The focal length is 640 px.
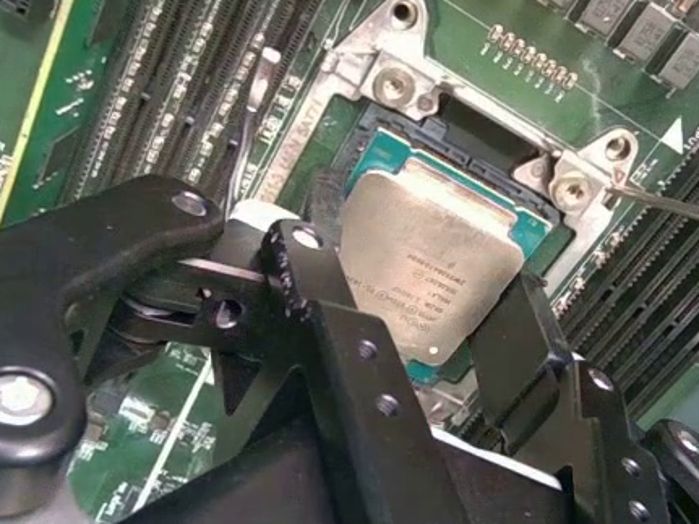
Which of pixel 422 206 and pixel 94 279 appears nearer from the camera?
pixel 94 279

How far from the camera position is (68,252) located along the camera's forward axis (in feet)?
0.270

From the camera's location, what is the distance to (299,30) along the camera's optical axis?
0.441 feet

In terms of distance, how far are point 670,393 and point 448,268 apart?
0.082 m

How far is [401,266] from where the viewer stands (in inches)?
5.57

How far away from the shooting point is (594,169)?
5.57 inches

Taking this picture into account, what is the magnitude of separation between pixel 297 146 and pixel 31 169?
54 mm

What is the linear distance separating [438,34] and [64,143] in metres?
0.081

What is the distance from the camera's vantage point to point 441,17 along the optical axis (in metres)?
0.133

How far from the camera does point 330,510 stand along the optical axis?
68mm

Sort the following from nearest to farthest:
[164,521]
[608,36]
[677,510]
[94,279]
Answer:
[164,521]
[94,279]
[677,510]
[608,36]

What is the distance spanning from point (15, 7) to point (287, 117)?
5.6cm

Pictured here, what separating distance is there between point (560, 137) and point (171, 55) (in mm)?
86

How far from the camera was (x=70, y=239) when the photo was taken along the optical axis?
85 millimetres

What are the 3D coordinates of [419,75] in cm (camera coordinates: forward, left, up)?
(13.3, -1.4, 3.8)

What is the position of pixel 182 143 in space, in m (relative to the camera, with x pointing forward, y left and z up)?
(0.145, 0.037, 0.026)

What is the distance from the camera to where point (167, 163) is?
14.7 centimetres

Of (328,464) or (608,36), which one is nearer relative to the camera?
(328,464)

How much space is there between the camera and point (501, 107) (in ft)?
0.461

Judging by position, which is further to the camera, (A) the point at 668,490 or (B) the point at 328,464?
(A) the point at 668,490

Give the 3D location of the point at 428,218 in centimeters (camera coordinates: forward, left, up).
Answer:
(13.6, -1.7, 0.9)

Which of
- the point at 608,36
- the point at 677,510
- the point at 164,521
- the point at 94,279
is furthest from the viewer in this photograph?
the point at 608,36

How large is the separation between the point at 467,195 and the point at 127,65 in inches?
3.04
